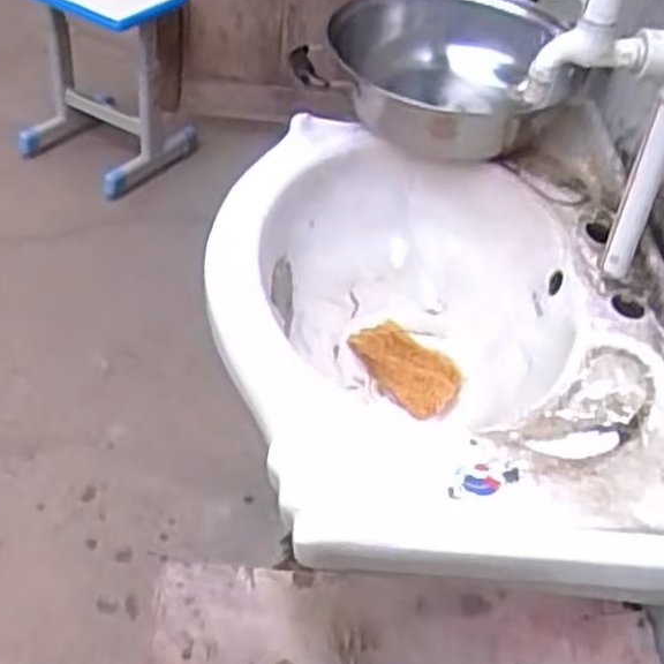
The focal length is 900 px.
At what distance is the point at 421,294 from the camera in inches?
38.58

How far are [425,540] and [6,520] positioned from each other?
1094 millimetres

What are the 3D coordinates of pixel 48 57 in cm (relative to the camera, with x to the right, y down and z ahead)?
(-72.2, -70.2, 230.5)

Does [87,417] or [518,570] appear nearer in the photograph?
[518,570]

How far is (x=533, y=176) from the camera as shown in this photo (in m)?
0.924

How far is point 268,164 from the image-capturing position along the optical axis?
880mm

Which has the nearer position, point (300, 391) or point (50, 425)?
point (300, 391)

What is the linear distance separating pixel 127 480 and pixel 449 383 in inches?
34.16

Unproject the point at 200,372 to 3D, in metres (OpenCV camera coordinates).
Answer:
(-0.257, 0.080, 1.756)

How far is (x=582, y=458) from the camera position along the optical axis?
2.198ft

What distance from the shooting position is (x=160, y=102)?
2.182 meters

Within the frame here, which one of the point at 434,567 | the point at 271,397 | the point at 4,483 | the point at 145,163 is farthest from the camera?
the point at 145,163

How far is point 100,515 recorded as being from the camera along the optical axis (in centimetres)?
150.7

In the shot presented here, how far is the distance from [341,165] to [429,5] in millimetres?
211

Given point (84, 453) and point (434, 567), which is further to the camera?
point (84, 453)

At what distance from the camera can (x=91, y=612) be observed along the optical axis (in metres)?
1.364

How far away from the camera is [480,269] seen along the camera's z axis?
947 millimetres

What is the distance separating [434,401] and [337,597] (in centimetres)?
20.3

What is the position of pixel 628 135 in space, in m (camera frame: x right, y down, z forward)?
(0.308, -0.204, 0.941)

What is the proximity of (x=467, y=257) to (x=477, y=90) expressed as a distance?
20.3 centimetres

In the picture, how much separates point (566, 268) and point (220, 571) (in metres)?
0.426

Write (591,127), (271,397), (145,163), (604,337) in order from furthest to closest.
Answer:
1. (145,163)
2. (591,127)
3. (604,337)
4. (271,397)

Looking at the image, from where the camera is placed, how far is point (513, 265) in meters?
0.917
